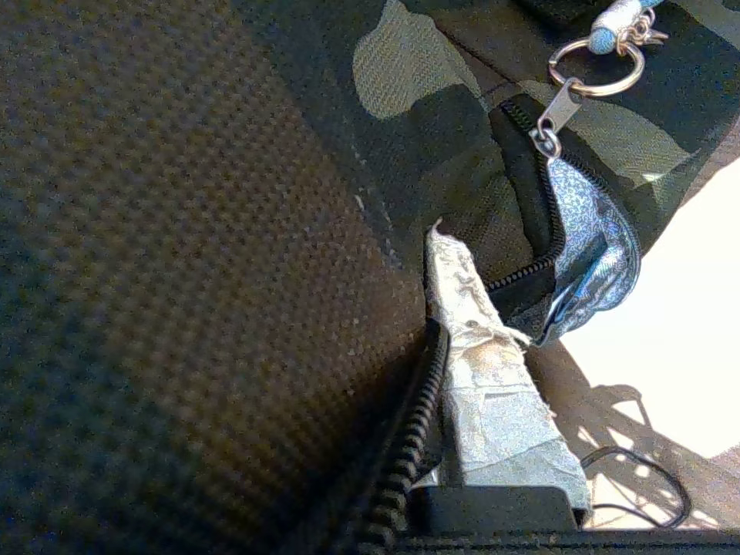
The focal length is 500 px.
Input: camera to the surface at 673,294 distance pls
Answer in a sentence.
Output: The depth is 43.3cm.
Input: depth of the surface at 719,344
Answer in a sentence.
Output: I'd say 44.0cm.
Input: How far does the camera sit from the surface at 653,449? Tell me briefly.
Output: Around 59.6cm.
